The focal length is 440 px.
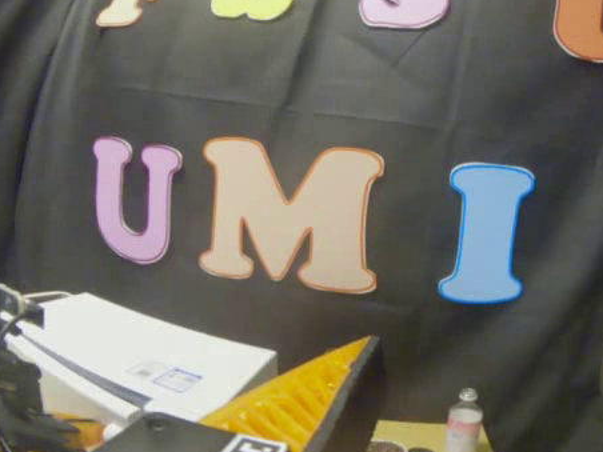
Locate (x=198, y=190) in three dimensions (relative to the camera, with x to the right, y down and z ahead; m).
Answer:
(-0.228, -0.077, 0.913)

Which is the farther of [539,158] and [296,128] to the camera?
[296,128]

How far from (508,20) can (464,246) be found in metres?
0.539

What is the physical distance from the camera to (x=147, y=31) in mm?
934

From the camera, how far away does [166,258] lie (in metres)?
0.948

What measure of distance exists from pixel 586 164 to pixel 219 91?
79.4cm

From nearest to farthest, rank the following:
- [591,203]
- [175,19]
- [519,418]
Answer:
[591,203]
[519,418]
[175,19]

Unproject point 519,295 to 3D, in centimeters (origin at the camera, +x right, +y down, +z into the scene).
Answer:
(41.3, 16.8, 75.5)

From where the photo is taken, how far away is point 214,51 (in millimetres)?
890

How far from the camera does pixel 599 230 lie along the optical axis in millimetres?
680

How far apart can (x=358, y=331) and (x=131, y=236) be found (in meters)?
0.559

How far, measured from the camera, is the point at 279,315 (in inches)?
34.59

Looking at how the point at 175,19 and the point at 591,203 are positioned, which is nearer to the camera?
the point at 591,203

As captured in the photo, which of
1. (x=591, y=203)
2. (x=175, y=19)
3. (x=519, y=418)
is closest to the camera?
(x=591, y=203)

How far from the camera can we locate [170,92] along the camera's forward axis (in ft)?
3.023

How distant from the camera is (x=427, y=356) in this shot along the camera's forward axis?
0.815 metres

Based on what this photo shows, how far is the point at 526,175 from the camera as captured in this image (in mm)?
725

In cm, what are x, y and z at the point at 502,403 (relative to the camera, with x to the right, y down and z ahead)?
(37.8, 45.1, 78.2)

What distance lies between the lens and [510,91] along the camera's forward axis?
2.346 feet

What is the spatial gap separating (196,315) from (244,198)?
1.041ft

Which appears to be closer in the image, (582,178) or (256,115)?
(582,178)

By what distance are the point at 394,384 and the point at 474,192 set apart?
48.0 cm

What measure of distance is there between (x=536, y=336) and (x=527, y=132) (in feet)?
1.551
